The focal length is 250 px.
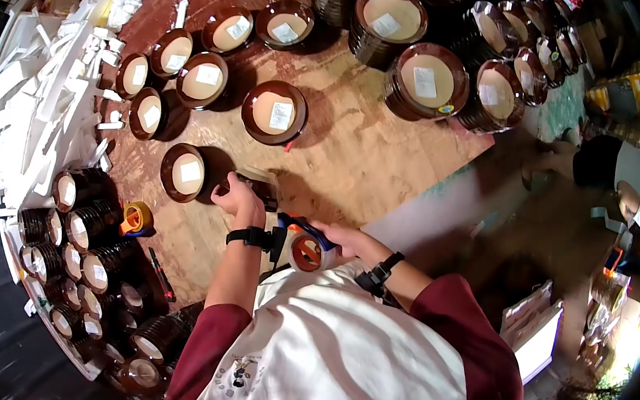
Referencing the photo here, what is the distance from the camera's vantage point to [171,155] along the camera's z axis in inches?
23.79

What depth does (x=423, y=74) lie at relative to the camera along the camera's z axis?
0.48 m

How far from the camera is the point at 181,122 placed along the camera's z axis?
2.230 feet

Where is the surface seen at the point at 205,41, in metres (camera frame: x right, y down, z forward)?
(-0.335, -0.476, 0.573)

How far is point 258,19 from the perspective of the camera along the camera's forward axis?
21.04 inches

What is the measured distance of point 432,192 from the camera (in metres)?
1.51

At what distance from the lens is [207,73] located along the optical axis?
595 millimetres

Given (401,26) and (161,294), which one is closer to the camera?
(401,26)

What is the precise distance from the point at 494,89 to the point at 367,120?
0.38 m

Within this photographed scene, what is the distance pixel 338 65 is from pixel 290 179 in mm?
369

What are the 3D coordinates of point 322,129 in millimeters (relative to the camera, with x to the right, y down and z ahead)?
(7, -199, 678)

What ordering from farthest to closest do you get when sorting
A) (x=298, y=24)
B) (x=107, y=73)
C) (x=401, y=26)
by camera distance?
(x=107, y=73) > (x=298, y=24) > (x=401, y=26)

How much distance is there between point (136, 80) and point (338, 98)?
68.2 centimetres

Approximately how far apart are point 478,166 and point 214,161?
174.7 cm

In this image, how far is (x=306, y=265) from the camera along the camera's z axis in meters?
0.57

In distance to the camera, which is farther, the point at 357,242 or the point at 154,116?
the point at 154,116

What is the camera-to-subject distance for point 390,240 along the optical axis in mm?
1544

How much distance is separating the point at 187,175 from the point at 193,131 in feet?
0.50

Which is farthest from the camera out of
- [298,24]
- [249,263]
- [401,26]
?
[298,24]

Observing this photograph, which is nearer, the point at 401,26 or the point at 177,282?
the point at 401,26

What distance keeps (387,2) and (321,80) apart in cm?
30.5

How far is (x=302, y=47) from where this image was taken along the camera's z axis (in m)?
0.62

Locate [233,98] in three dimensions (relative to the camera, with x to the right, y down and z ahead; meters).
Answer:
(-0.255, -0.304, 0.666)
